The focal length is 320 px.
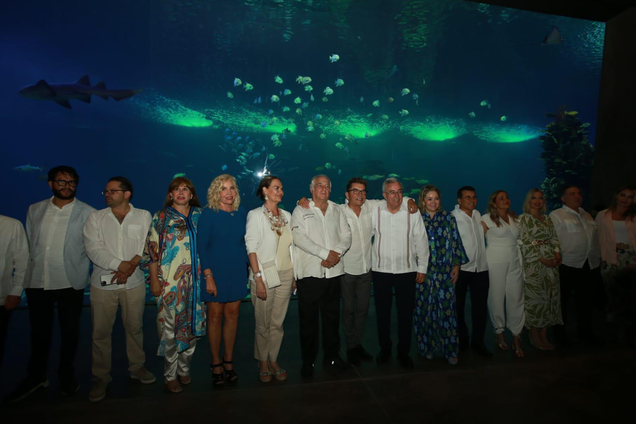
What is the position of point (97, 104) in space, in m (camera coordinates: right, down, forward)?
(-7.42, -3.62, 10.76)

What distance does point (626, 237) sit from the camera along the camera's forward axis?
11.7 ft

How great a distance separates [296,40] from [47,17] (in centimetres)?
750

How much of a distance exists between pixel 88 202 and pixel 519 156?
95.7 ft

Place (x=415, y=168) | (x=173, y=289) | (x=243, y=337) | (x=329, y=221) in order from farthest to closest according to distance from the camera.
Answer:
(x=415, y=168)
(x=243, y=337)
(x=329, y=221)
(x=173, y=289)

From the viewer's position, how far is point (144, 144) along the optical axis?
14703mm

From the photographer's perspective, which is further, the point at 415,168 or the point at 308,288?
the point at 415,168

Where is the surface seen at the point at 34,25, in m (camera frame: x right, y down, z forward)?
(-7.74, -5.09, 8.72)

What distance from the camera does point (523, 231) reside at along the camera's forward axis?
11.0ft

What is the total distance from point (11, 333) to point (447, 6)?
1363 cm

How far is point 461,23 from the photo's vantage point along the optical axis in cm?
1229

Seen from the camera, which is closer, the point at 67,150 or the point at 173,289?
the point at 173,289

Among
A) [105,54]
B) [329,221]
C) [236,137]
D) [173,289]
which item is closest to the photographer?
[173,289]

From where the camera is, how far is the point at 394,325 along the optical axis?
14.0 ft

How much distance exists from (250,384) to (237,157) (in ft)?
36.4

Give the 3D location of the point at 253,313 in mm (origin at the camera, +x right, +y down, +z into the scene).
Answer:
(-1010, 1579, 4961)

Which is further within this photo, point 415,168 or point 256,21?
point 415,168

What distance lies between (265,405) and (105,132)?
11898 millimetres

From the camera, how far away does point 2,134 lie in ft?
46.3

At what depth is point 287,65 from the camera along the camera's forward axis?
1259cm

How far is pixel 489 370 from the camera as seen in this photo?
2846 millimetres

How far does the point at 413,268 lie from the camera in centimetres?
295

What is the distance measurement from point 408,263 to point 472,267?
0.71m
